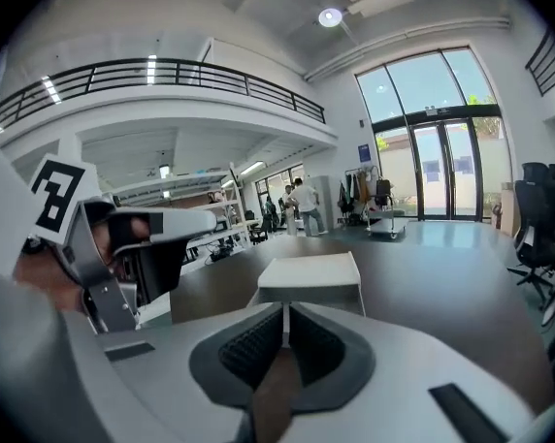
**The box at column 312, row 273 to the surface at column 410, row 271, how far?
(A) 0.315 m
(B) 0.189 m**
A

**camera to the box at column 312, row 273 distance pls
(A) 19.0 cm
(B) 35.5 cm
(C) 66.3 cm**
B

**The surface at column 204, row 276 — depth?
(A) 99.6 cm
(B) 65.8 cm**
B

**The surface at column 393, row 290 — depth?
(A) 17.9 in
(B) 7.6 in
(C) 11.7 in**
C

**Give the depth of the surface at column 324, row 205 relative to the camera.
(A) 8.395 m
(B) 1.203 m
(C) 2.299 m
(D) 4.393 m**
D

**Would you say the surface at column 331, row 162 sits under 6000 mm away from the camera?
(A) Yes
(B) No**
A

